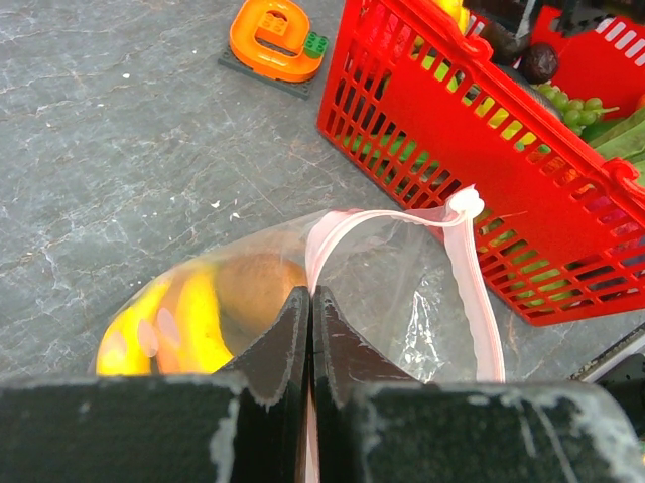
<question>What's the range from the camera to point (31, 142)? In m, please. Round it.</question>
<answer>Roughly 0.45m.</answer>
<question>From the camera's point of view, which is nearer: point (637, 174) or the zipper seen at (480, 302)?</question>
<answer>The zipper seen at (480, 302) sits closer.</answer>
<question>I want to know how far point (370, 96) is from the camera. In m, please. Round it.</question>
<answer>The camera is 0.46m from point (370, 96).</answer>
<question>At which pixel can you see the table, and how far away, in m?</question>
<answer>(85, 151), 0.46m</answer>
